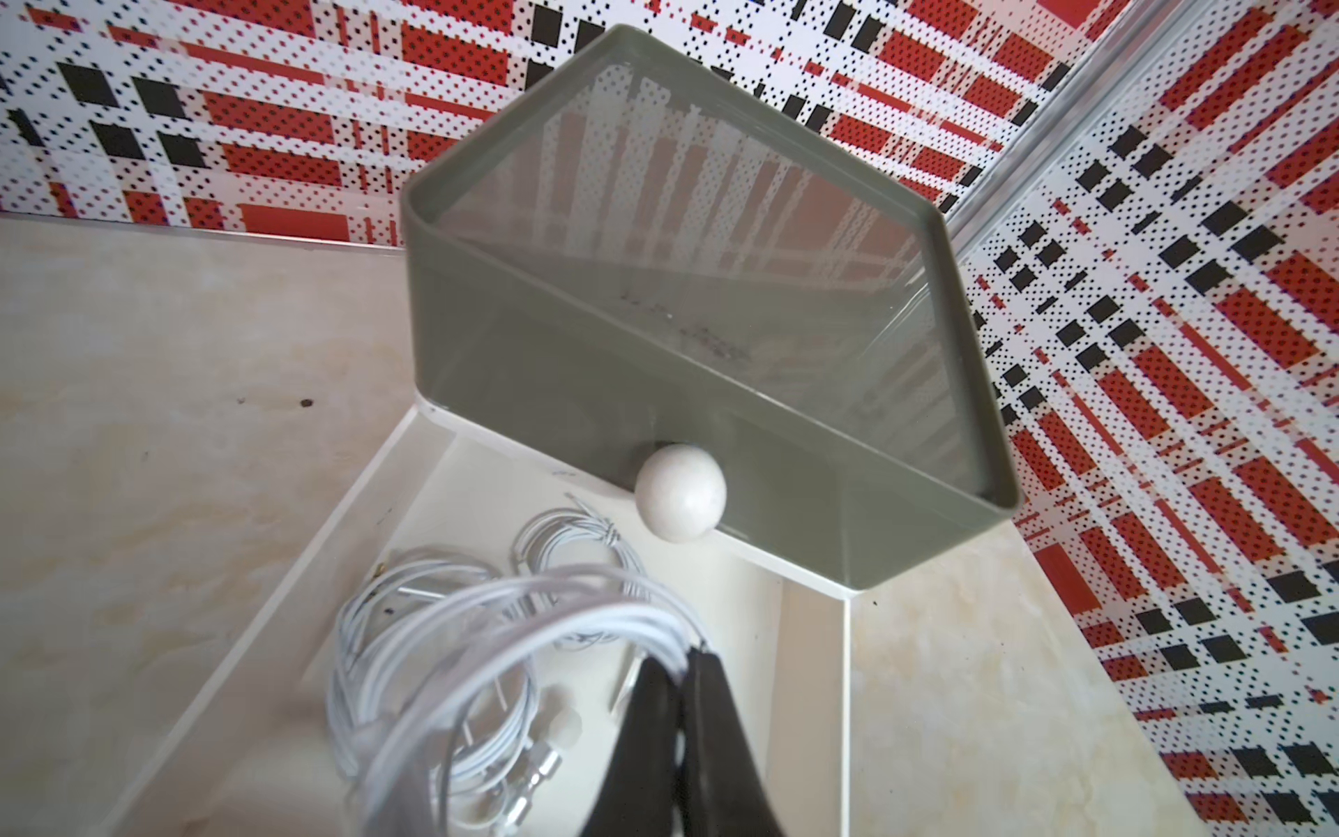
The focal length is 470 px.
Jaw opening for the white knob at (681, 480)? Answer: 2.8cm.
